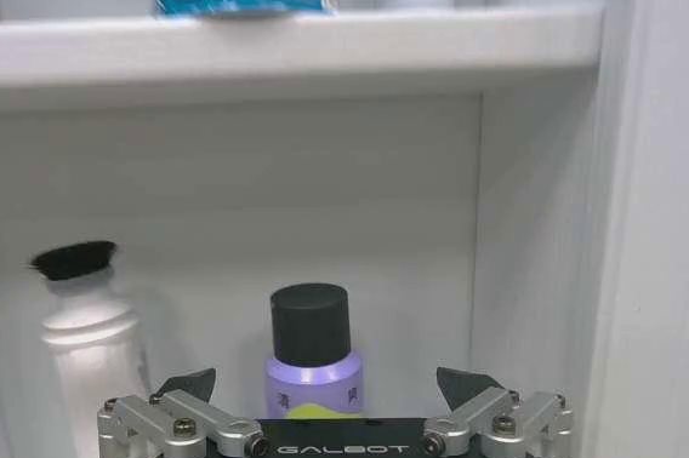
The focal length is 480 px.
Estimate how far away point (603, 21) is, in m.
0.144
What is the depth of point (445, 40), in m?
0.144
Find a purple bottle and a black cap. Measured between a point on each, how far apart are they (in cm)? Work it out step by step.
Purple bottle: at (313, 370), depth: about 20.4 cm
Black cap: at (309, 313), depth: about 20.3 cm
Gap across the image: about 2.5 cm
Depth gap = 20.4 - 20.3 = 0.1 cm
Total distance = sqrt(gap across the image^2 + depth gap^2) = sqrt(2.5^2 + 0.1^2) = 2.5 cm
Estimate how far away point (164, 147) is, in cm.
23.8
